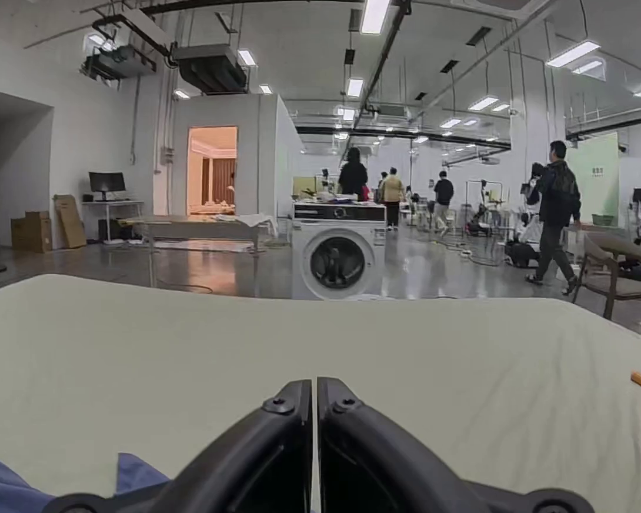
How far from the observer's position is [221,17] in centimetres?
632.2

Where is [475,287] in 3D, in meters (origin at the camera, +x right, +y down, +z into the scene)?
(1.680, 0.350, 3.379)

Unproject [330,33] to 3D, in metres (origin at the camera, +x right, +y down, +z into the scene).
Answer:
(0.256, -5.774, 7.425)

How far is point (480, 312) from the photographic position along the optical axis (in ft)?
3.058

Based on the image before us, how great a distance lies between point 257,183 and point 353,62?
4.649 m

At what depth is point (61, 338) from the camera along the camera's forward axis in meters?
0.602

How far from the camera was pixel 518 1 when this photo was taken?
258.6 cm

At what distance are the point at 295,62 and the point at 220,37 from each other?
2.165m

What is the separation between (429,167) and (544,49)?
4.161 m

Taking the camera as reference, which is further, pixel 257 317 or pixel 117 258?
pixel 117 258

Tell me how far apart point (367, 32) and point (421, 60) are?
4.651 meters

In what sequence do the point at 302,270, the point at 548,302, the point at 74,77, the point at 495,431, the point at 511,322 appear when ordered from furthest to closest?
the point at 74,77
the point at 302,270
the point at 548,302
the point at 511,322
the point at 495,431

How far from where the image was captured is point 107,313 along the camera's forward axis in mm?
789

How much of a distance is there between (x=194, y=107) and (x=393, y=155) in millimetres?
4883

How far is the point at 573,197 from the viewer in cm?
347.4

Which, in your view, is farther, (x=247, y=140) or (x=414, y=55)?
(x=414, y=55)

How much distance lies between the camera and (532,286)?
337.6cm

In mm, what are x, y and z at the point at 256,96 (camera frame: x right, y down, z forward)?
(-1378, -3416, 6552)

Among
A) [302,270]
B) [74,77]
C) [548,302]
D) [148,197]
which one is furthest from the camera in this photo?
[148,197]

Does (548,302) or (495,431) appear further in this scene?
(548,302)

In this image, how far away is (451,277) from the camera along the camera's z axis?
12.513 feet

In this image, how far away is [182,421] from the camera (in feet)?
1.399

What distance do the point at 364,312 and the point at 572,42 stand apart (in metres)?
9.185
